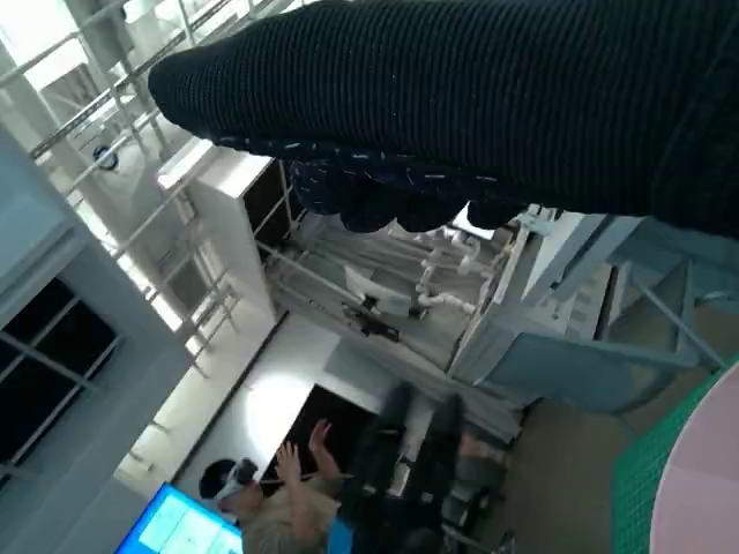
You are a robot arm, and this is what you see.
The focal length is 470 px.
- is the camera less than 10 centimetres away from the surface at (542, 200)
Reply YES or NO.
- YES
